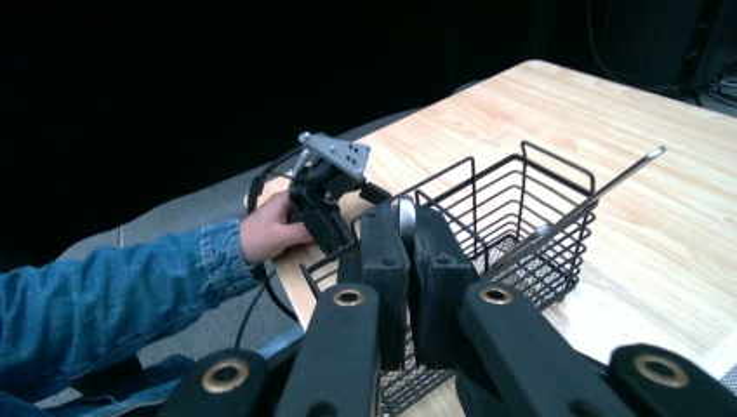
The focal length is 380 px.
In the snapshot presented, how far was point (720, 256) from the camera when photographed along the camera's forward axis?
0.350 metres

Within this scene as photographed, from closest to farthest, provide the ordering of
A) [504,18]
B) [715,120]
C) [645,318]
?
[645,318], [715,120], [504,18]

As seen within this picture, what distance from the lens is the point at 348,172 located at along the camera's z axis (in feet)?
1.221

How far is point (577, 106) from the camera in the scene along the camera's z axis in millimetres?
577

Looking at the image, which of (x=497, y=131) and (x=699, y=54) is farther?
(x=699, y=54)

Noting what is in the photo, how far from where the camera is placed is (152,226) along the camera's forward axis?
1530 mm

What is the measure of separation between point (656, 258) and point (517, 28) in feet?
5.150

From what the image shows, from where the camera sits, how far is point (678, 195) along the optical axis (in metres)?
0.411

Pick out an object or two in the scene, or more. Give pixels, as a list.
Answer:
- basket (513,209)

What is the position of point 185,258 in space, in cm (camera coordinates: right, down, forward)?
(-19.7, 5.4, 40.6)

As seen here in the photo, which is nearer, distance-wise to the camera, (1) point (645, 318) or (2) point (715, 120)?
(1) point (645, 318)

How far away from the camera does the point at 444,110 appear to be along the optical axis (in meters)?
0.648

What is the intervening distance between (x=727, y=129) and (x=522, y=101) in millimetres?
257

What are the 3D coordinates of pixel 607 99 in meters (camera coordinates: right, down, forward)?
(0.367, -0.166, 0.574)

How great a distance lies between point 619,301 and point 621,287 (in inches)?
0.64

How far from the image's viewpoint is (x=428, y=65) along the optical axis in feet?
5.015

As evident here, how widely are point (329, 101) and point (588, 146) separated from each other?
1.062m

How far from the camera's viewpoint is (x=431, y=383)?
1.030 feet
